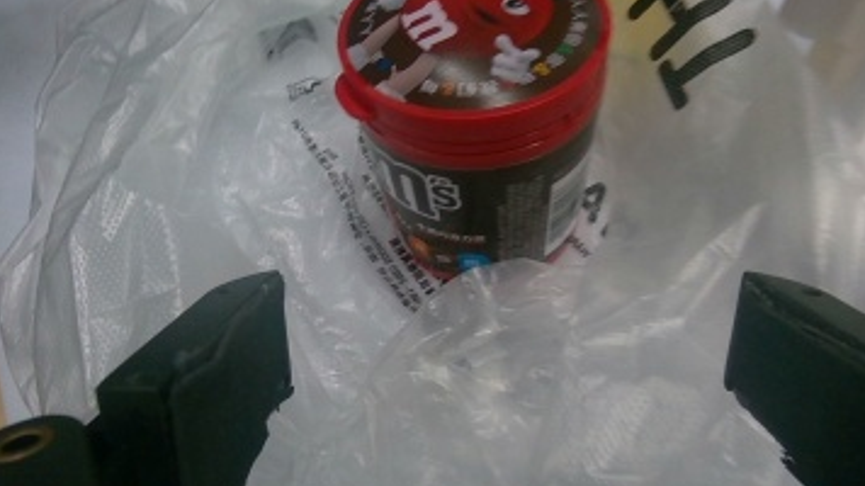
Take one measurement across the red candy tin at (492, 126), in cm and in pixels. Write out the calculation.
Real size ≈ 5.3 cm
Opposite edges: (363, 126), (591, 126)
Size in pixels = 591 - 363 = 228 px
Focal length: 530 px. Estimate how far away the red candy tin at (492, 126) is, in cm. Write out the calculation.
Distance = focal length * real size / size in pixels = 530 * 5.3 / 228 = 12.3 cm
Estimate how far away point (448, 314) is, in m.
0.13
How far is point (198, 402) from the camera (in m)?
0.07
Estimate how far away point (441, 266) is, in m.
0.16
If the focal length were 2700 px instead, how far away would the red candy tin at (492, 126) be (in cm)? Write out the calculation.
Distance = focal length * real size / size in pixels = 2700 * 5.3 / 228 = 62.8 cm
